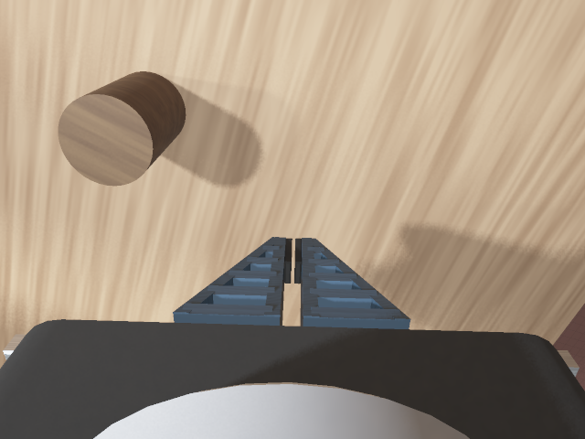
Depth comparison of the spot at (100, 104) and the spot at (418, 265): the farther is the spot at (418, 265).
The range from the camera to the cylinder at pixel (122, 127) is 15.9 cm.
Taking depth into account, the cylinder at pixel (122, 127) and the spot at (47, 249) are 11.6 cm apart.
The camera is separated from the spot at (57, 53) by 19.6 cm.
